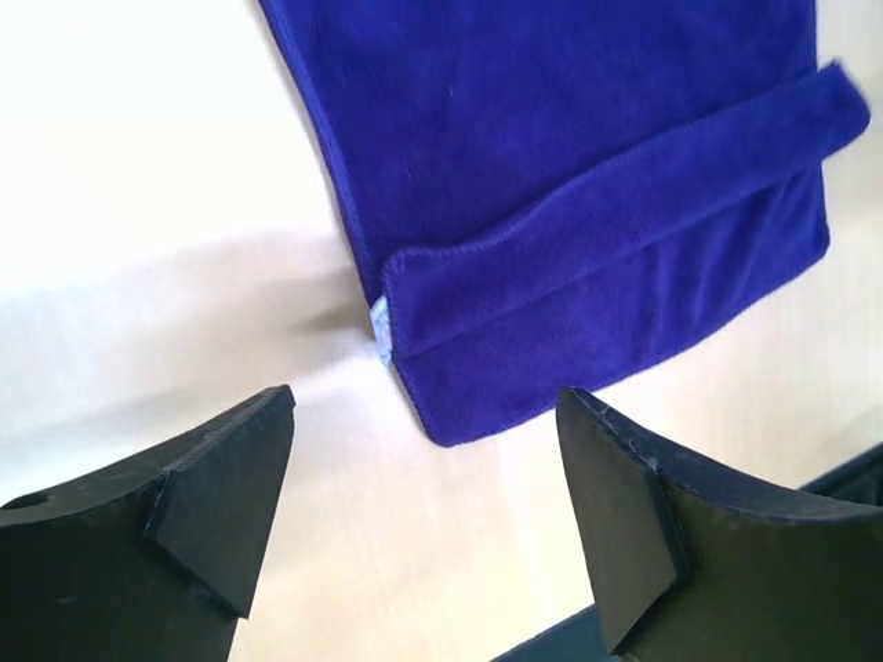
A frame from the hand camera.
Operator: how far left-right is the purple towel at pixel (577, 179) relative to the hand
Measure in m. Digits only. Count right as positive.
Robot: 0.068
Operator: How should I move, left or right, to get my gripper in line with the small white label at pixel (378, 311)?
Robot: left
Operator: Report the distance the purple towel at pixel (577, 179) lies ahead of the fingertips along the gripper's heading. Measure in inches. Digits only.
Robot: 5.3
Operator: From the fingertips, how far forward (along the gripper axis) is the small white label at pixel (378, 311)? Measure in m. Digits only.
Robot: 0.065
